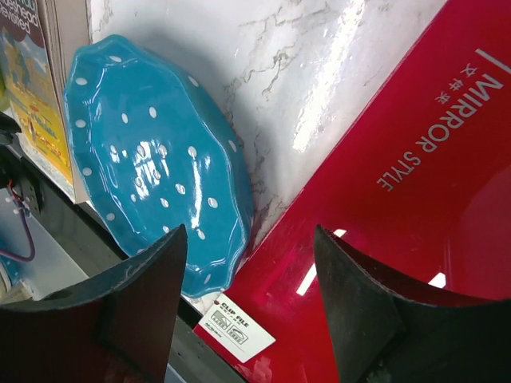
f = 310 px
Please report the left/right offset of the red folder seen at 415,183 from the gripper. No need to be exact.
7 centimetres to the right.

